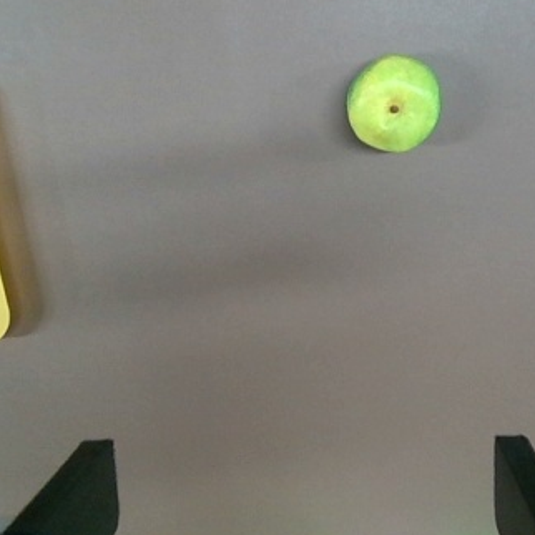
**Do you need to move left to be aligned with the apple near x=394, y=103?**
no

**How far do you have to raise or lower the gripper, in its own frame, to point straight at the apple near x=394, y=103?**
up: 4.2in

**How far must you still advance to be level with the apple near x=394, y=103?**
approximately 14.0in

